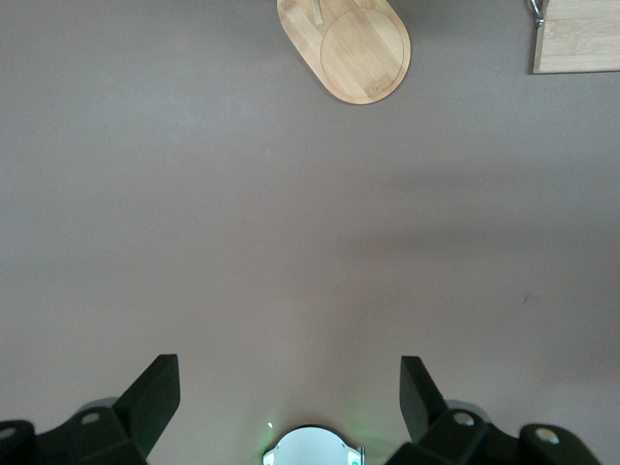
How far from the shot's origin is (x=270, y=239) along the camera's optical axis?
0.616 metres

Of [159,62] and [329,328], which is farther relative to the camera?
[329,328]

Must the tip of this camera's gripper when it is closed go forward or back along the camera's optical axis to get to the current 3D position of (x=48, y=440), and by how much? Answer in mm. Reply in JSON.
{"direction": "back", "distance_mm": 59}

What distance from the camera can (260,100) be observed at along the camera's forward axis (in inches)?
22.11

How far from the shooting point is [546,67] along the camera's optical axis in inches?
20.85

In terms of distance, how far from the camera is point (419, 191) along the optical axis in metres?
0.592

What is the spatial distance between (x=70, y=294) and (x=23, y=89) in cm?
33.4

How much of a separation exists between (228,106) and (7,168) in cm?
36.9

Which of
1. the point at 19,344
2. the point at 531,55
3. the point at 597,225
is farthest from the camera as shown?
the point at 19,344

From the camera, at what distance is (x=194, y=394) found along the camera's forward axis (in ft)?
2.274

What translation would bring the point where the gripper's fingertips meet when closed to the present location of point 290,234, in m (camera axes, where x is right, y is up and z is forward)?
(-0.027, 0.065, 0.449)

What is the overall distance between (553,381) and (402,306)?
0.318 meters

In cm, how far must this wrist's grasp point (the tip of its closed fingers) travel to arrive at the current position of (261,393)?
57.9

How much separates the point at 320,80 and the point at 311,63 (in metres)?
0.027

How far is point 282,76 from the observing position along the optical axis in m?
0.552

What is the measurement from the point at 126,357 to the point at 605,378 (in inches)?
34.09

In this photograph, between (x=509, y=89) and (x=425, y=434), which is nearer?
(x=425, y=434)

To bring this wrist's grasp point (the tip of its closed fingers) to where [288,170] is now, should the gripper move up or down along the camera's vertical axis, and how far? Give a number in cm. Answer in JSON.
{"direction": "up", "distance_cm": 16.6}

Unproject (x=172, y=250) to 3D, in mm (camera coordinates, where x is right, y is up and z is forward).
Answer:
(-233, -23, 623)

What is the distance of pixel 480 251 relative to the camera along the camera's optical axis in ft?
2.019

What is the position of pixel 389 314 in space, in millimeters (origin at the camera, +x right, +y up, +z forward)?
(132, -134, 646)

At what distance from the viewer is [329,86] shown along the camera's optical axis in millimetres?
548

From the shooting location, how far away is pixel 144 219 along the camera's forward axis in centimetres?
61.0

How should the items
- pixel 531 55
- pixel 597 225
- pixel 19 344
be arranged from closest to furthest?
pixel 531 55 → pixel 597 225 → pixel 19 344

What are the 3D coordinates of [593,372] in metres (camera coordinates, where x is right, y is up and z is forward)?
(0.503, -0.244, 0.668)

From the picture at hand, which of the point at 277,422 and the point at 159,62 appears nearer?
the point at 159,62

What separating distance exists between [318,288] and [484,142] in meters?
0.349
